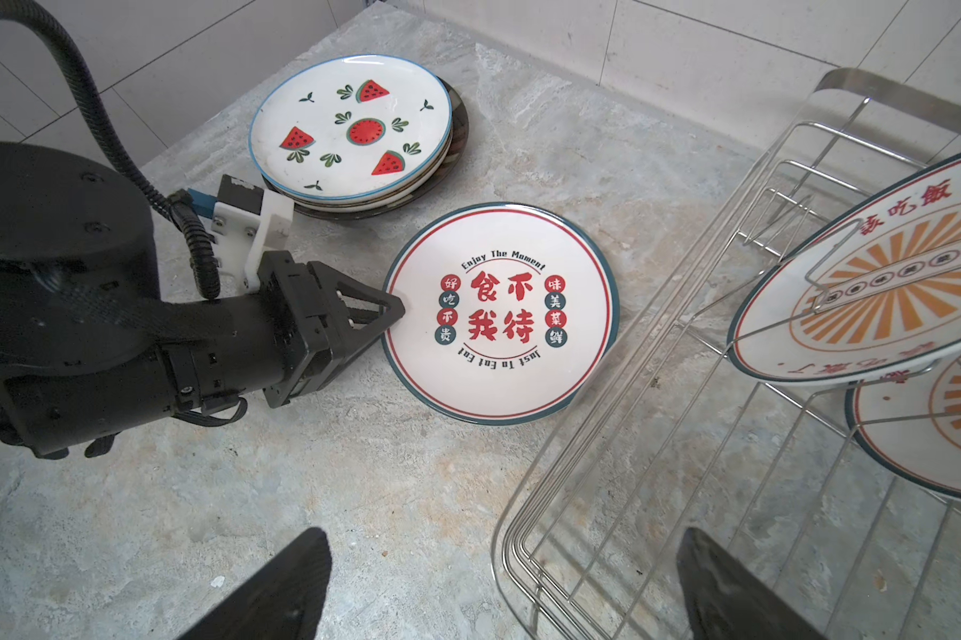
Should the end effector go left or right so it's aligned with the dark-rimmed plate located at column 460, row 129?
left
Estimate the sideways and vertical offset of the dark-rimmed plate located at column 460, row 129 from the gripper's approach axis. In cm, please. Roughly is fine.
3 centimeters to the left; 11 centimeters up
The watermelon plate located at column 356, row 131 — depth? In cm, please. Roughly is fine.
38 centimeters
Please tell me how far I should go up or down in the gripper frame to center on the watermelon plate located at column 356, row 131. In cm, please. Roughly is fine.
11 centimeters up
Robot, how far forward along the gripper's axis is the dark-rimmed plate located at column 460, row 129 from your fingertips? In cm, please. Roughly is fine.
38 centimeters
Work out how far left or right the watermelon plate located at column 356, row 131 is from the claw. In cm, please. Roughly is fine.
14 centimeters to the left
